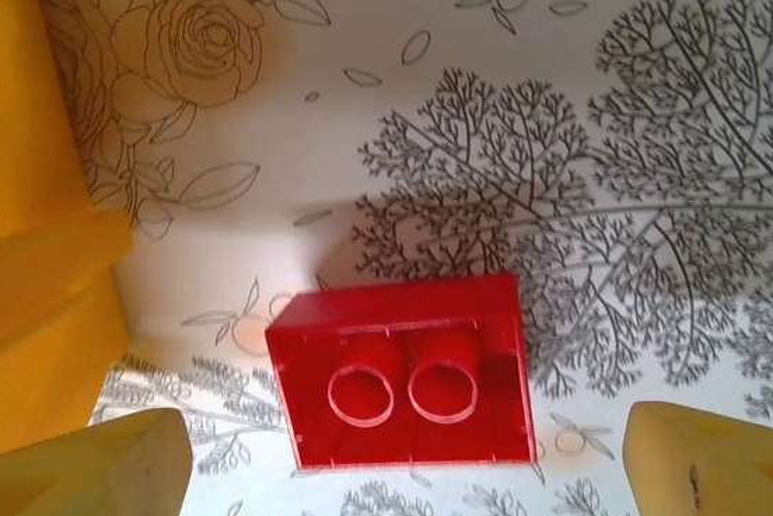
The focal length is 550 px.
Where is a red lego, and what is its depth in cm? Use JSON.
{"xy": [401, 373], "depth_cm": 10.6}
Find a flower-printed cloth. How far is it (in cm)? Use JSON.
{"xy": [574, 89], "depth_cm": 10.5}
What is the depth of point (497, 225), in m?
0.12
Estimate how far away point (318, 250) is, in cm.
12.2
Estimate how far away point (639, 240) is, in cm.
11.1
